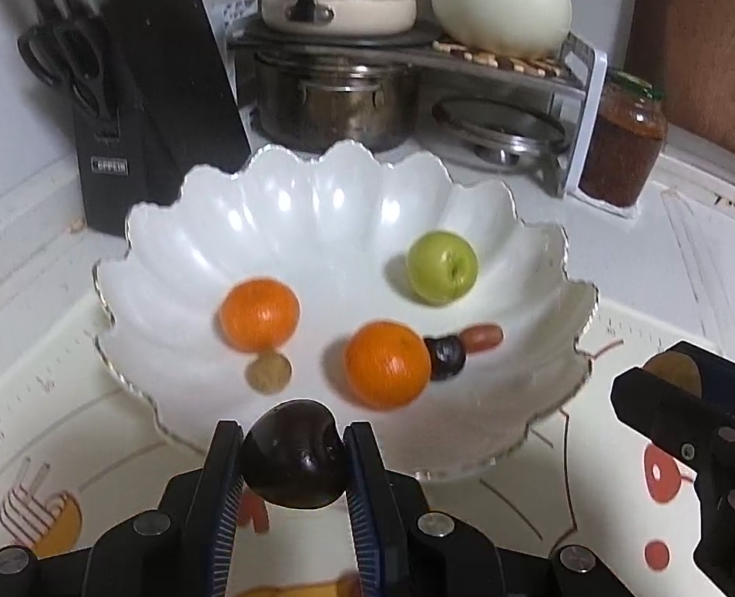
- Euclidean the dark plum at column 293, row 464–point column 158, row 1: 33.5 centimetres.
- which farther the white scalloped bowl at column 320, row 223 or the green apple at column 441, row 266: The white scalloped bowl.
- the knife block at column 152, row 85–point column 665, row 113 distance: 59.8 centimetres.
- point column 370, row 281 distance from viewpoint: 34.1 centimetres.
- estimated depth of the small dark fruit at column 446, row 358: 26.4 centimetres.
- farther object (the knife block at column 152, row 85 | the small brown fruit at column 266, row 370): The knife block.
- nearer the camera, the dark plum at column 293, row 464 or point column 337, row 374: The dark plum at column 293, row 464.
